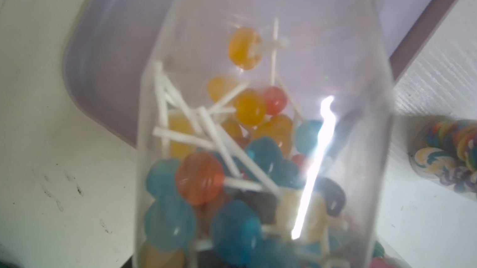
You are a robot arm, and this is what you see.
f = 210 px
Find the offset of the tray at (103, 44) from the fingertip point, expressed in the gripper frame. Give it in millimetres. No need to be exact.
=> I'd say 110 mm left, 72 mm up and 118 mm forward.
